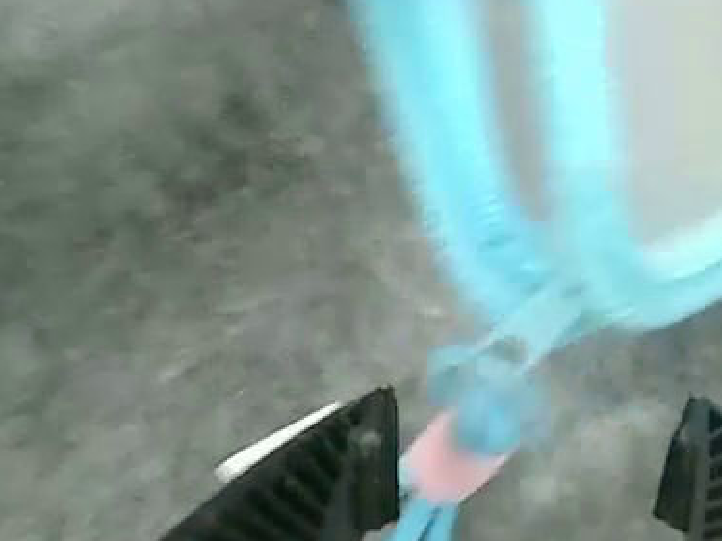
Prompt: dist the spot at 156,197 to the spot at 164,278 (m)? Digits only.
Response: 0.019

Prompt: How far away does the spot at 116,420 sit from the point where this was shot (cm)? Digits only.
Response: 20.2

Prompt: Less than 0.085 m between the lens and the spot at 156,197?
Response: No

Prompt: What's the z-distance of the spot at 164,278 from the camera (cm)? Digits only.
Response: 20.6

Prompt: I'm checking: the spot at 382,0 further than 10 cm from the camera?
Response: Yes

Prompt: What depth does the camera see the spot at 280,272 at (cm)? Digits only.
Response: 20.8

